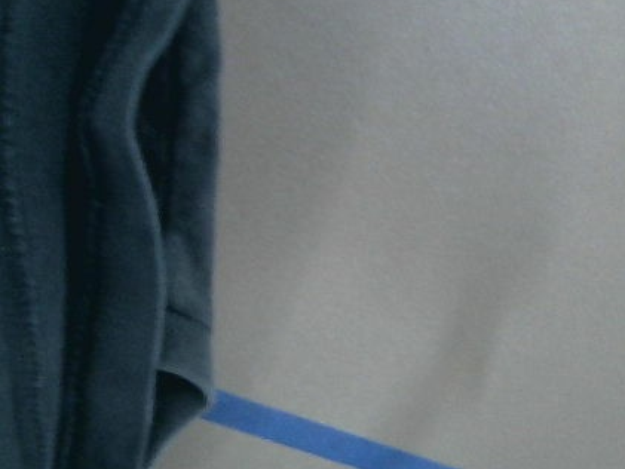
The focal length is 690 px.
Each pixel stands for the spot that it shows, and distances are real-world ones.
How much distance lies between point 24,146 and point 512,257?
0.135 meters

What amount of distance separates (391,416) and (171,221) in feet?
0.280

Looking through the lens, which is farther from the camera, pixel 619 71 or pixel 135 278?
pixel 619 71

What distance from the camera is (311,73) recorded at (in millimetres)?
188

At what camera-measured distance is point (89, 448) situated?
0.182 m

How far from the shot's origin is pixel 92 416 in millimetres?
180

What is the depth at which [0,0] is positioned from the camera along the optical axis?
16.9 centimetres

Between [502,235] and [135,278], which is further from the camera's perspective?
[502,235]

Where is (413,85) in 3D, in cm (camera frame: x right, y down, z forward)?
(2.8, -4.1, 19.2)

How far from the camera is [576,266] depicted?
0.664ft

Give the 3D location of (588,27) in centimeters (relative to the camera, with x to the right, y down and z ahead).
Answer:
(7.8, -5.8, 19.6)

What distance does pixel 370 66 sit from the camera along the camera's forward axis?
0.190 meters

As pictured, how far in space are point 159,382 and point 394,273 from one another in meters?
0.072

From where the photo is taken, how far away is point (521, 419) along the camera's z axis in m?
0.205

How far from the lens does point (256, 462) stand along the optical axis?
197 mm

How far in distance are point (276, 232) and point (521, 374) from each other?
0.085 m

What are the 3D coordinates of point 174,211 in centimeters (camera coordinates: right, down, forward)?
(-3.6, -0.6, 18.0)

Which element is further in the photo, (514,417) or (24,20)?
(514,417)

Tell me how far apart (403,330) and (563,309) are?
4.9 centimetres

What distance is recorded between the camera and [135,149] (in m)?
0.170

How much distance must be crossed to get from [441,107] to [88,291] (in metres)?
0.107
